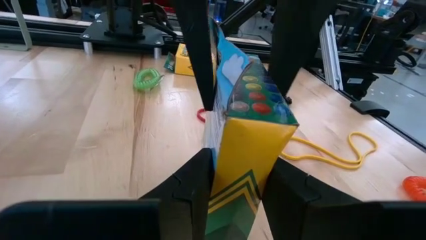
**what in-plane offset gets the end effector aligned with the upright crayon box seen at column 249, row 136 in the wrist cam view
Give it in cm.**
0.2 right / 2.5 up

